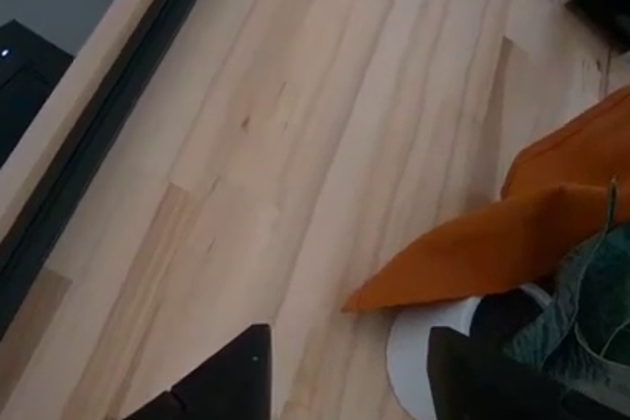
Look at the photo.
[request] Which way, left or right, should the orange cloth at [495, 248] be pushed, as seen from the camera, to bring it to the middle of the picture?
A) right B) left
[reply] B) left
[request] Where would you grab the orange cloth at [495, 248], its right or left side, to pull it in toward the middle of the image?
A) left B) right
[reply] A) left
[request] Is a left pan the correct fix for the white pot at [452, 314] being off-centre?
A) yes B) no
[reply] B) no
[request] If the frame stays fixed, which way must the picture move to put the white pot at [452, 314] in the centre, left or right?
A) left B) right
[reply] A) left
